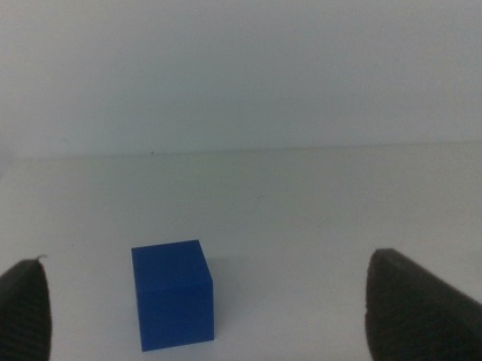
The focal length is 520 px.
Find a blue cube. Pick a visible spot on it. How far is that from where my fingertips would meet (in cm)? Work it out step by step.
Where the fingertips would meet: at (207, 294), depth ≈ 11.9 cm
Blue cube: at (174, 292), depth ≈ 32.7 cm
Forward = object depth − fingertip depth = 32.7 − 11.9 = 20.8 cm
Right of the fingertips ≈ -1.4 cm
Down from the fingertips ≈ 5.3 cm
Straight-line distance = √(forward² + right² + down²) = √(20.8² + (-1.4)² + 5.3²) = 21.5 cm
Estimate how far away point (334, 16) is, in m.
0.57
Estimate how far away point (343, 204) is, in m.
0.52
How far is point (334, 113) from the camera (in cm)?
62.1
